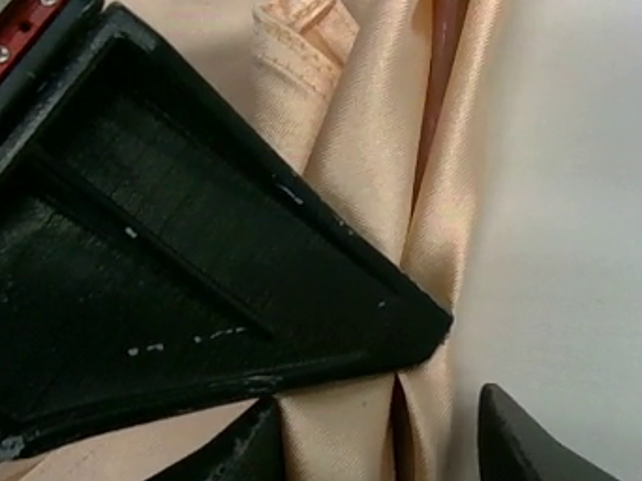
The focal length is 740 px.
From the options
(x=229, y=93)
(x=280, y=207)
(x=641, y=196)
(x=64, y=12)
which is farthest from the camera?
(x=229, y=93)

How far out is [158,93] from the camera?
112 millimetres

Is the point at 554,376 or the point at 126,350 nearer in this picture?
the point at 126,350

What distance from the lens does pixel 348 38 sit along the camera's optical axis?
165 mm

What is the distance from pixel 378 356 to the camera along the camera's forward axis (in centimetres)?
13.1

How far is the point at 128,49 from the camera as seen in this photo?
106 millimetres

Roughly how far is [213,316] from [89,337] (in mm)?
19

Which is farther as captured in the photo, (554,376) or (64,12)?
(554,376)

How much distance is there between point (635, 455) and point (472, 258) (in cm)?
5.2

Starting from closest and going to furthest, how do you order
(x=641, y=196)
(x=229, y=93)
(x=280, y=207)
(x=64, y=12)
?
(x=64, y=12), (x=280, y=207), (x=641, y=196), (x=229, y=93)

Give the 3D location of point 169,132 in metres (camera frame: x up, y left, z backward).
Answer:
(0.016, 0.022, -0.114)

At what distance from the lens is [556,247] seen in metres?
0.15

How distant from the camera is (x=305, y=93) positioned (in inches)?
6.30

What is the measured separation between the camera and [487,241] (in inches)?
6.15

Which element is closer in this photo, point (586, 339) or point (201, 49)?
point (586, 339)

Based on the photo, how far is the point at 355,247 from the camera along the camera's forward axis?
5.10 inches

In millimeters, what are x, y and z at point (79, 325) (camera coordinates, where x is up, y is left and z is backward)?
(-13, 35, -109)

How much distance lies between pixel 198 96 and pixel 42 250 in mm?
31

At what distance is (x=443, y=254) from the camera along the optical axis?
6.07 inches

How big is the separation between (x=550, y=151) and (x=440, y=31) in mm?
36

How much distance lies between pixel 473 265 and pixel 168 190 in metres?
0.07

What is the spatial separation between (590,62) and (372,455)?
0.09 meters

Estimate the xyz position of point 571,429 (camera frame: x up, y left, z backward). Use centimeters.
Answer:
(-3.7, -4.9, -13.9)
